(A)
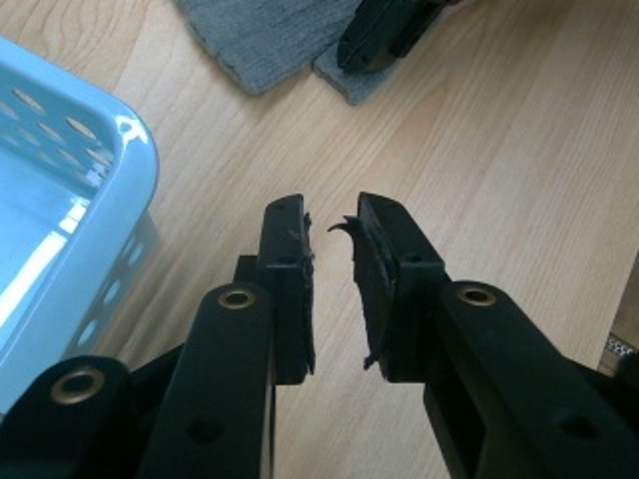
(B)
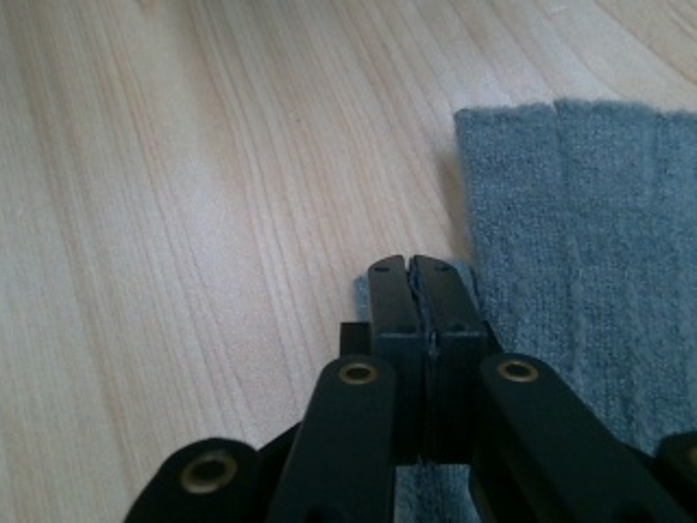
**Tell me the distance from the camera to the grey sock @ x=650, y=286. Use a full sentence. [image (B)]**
The distance from the camera to the grey sock @ x=650, y=286 comes out to 4 inches.

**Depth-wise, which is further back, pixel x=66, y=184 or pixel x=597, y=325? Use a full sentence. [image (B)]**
Of pixel x=66, y=184 and pixel x=597, y=325, the one farther from the camera is pixel x=66, y=184.

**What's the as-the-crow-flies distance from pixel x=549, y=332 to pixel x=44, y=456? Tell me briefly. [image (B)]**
The Euclidean distance from pixel x=549, y=332 to pixel x=44, y=456 measures 5 inches.

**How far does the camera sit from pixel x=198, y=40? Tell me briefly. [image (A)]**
From the lens, pixel x=198, y=40 is about 8 inches away.

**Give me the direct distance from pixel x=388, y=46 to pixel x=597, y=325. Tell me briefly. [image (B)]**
The straight-line distance between pixel x=388, y=46 and pixel x=597, y=325 is 4 inches.

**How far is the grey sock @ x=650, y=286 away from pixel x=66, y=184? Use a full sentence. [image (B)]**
Between the grey sock @ x=650, y=286 and pixel x=66, y=184, the distance is 6 inches.

